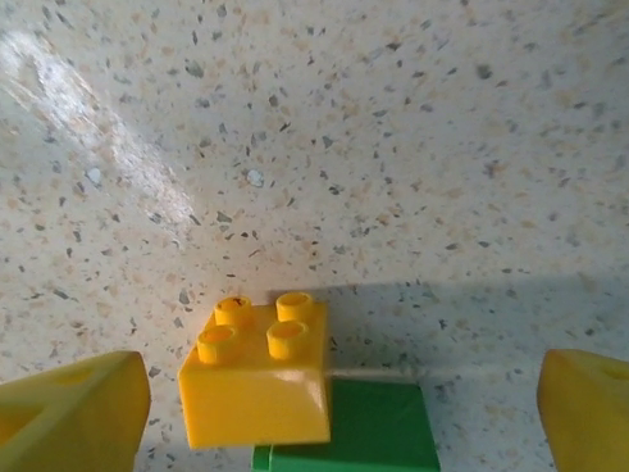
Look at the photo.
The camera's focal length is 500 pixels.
Input: What about the yellow lego @ x=251, y=373, within 10 mm of the jaw tips?
Output: no
Input: How much distance separates the camera from the green brick?
Output: 115 mm
Input: The green brick, left or right of the fingertips, and how much?
Output: 9 mm right
Input: Which way, up or down in its own camera frame, should the end effector shift to point directly at the green brick?
Output: down
